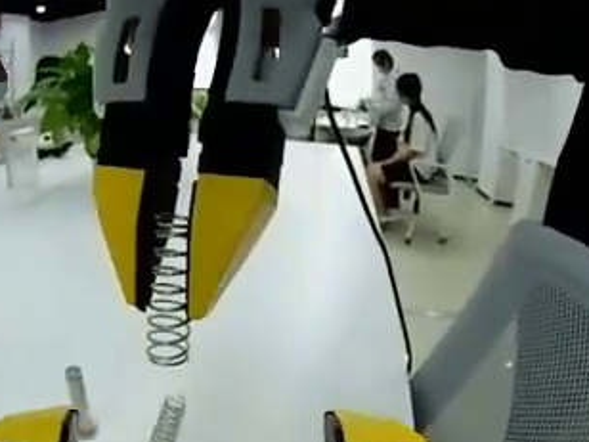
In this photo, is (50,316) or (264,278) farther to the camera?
(264,278)

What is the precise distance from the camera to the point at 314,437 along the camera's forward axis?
0.261 m

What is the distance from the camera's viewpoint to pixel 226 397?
29.2 centimetres

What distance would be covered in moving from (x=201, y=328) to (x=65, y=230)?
0.365 metres

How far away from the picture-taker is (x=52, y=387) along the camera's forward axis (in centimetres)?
26.0

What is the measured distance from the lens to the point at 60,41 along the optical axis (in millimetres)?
5458

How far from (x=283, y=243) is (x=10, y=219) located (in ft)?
1.683

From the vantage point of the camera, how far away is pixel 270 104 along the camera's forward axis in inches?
4.55

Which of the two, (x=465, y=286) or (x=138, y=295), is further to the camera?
(x=465, y=286)

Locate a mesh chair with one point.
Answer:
(582, 404)

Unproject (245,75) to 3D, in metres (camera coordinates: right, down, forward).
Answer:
(-0.013, -0.044, 0.116)

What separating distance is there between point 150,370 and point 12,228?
1.520 feet

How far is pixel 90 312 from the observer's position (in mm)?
377

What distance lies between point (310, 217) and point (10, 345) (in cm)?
56.7

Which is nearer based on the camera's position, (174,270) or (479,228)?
(174,270)

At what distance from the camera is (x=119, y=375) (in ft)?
0.960

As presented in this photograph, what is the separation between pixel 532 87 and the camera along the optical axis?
353.3 centimetres

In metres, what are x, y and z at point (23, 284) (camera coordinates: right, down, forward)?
(-0.325, 0.078, 0.409)
